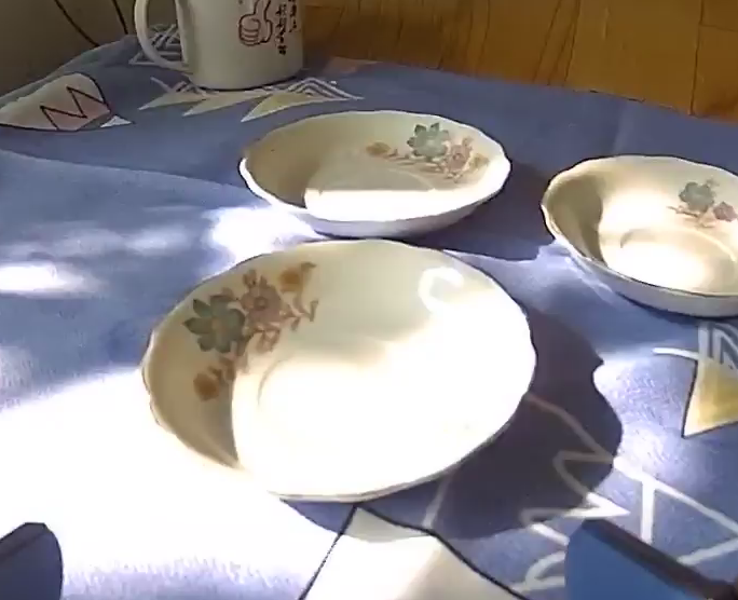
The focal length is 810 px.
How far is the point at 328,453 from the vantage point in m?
0.232

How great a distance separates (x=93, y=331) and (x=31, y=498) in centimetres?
8.2

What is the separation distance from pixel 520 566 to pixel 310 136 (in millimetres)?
254

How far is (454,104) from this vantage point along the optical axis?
473 millimetres

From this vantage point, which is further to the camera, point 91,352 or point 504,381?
point 91,352

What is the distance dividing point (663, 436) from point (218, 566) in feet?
0.449

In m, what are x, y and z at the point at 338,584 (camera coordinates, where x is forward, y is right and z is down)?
(0.196, -0.007, 0.072)

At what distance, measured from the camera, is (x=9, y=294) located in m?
0.311

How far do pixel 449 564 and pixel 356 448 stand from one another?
49 millimetres

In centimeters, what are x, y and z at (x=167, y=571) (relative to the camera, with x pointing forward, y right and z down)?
(20.0, -5.3, 7.1)

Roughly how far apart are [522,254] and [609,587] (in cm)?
21.5

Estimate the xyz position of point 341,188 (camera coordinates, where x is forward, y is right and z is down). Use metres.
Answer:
(0.371, -0.012, -0.052)

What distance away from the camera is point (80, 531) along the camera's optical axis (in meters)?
0.211

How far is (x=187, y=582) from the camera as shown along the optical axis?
19.7 cm

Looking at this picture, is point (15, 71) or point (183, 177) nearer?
point (183, 177)

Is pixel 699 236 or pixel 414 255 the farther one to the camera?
pixel 699 236

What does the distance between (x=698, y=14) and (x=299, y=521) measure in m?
0.472

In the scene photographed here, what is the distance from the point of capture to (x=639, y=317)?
0.933ft

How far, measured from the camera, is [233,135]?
0.435 meters

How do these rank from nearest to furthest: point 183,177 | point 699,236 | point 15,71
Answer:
1. point 699,236
2. point 183,177
3. point 15,71

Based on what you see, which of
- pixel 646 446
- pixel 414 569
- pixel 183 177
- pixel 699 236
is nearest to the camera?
pixel 414 569

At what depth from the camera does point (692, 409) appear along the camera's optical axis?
243 millimetres

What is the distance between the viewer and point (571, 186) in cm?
33.6
